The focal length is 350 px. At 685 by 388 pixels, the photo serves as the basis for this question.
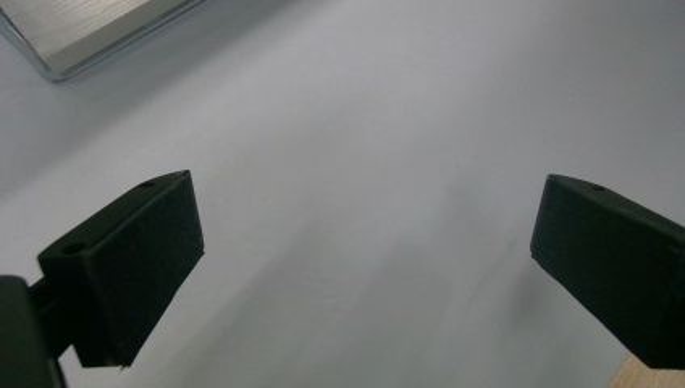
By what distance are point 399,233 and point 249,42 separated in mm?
128

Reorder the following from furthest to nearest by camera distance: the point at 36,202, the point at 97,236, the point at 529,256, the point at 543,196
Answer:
the point at 36,202
the point at 529,256
the point at 543,196
the point at 97,236

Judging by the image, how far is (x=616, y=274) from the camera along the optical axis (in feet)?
0.237

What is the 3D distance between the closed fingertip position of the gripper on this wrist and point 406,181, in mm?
33

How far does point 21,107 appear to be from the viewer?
0.170m

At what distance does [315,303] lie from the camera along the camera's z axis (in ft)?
0.394

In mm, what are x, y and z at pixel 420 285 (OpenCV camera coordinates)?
(27, 31, 121)

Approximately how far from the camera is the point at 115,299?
62 millimetres

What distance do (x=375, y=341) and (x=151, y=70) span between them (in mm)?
167

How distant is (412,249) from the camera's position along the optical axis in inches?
5.00

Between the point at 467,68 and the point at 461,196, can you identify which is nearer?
the point at 461,196

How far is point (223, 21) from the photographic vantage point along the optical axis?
19.1cm

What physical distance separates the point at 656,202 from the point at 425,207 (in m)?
0.087

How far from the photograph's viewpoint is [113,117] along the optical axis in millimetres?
164

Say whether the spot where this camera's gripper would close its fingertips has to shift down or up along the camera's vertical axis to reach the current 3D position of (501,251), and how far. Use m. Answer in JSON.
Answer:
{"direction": "down", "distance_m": 0.019}

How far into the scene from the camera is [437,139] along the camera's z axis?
14.9 cm

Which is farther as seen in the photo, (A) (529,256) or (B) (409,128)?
(B) (409,128)

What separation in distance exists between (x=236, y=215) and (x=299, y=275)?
0.035 metres

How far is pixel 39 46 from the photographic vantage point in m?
0.168

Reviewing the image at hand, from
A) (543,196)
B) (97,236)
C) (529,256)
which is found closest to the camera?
(97,236)

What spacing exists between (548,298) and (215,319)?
11.3 centimetres

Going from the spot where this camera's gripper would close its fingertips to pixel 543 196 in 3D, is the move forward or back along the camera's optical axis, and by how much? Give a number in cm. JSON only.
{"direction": "back", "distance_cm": 1.9}

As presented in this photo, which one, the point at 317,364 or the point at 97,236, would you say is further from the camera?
the point at 317,364

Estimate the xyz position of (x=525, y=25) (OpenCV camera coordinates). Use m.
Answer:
(0.094, -0.087, 0.178)

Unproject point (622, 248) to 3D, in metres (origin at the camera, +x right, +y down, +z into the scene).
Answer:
(0.057, 0.011, 0.070)

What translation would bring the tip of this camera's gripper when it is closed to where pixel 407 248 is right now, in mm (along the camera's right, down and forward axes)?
(14, 18, 16)

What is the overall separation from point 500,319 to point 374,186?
2.53 inches
